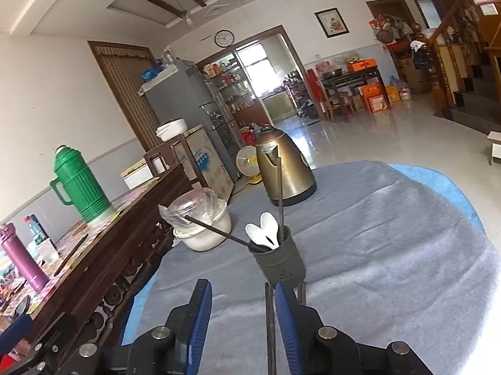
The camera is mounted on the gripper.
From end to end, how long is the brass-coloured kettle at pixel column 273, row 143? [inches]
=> That's around 9.2in.
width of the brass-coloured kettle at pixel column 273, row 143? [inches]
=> About 5.2in.
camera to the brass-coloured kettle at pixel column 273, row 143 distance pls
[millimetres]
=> It's 646mm away.
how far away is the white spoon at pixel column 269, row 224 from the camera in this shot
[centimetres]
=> The camera is 44.5cm from the white spoon at pixel column 269, row 224.
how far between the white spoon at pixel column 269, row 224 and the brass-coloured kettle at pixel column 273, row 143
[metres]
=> Somewhere around 0.299m.
